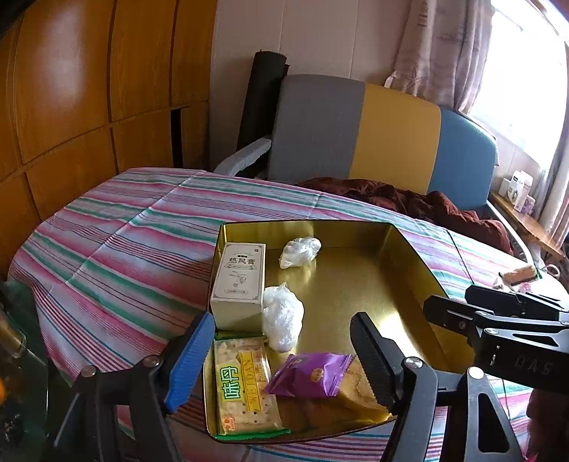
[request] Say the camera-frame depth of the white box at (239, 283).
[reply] 9 in from the camera.
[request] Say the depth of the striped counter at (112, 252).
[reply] 12 in from the camera.
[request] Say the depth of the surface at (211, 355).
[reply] 7 in from the camera.
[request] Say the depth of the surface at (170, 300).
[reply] 10 in from the camera.
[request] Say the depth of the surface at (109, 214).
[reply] 16 in from the camera.
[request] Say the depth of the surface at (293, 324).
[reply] 8 in from the camera.
